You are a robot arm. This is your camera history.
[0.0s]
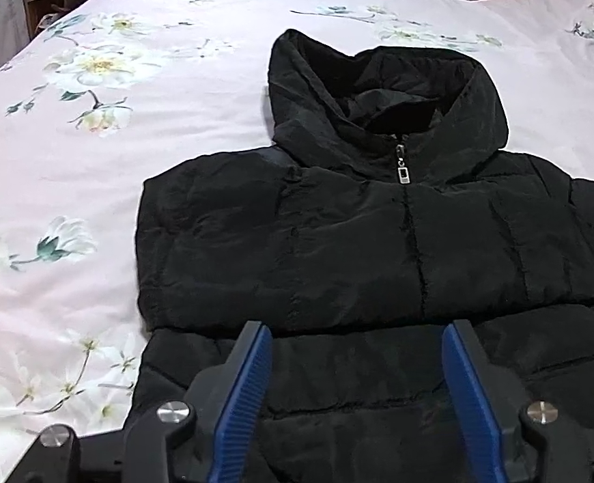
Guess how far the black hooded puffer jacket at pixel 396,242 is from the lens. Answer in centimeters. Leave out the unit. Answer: 30.7
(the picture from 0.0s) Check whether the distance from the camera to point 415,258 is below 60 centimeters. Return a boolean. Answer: true
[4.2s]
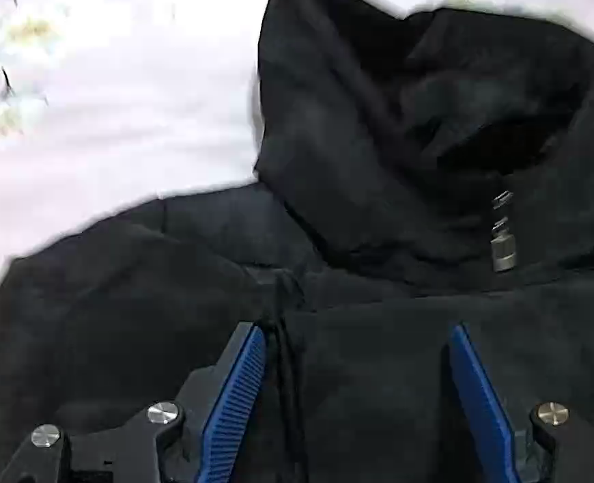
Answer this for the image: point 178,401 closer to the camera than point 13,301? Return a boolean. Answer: true
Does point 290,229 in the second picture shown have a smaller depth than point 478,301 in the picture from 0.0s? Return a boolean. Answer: true
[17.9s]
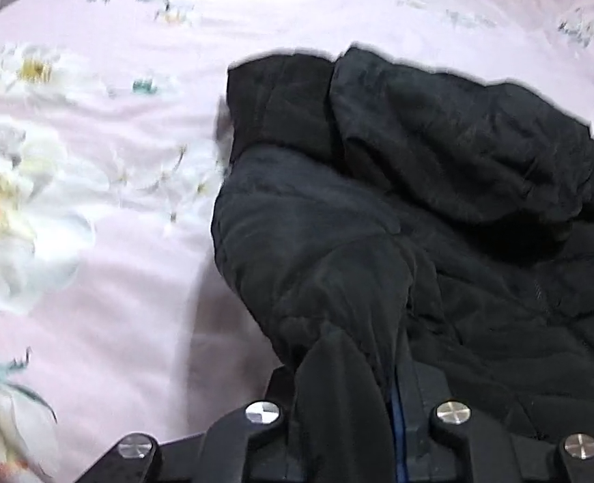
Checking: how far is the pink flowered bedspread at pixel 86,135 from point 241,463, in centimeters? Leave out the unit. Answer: 36.4
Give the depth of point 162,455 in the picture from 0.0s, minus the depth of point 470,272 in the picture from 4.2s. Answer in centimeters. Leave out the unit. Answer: -12.9
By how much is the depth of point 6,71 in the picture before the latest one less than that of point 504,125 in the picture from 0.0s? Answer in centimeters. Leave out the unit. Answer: 12.8
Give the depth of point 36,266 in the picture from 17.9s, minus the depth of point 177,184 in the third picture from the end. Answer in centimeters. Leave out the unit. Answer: -7.7
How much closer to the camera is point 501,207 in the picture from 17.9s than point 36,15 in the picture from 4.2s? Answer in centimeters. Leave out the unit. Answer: 12.8
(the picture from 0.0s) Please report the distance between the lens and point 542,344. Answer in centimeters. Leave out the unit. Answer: 27.4
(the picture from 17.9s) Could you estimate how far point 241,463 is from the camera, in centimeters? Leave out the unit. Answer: 6.9
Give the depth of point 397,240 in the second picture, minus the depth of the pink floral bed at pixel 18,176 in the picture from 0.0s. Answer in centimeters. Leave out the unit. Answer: -20.0
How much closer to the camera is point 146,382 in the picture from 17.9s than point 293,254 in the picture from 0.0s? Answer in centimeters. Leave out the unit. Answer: 7.5
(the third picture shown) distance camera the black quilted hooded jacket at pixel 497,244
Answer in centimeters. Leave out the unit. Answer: 28.4
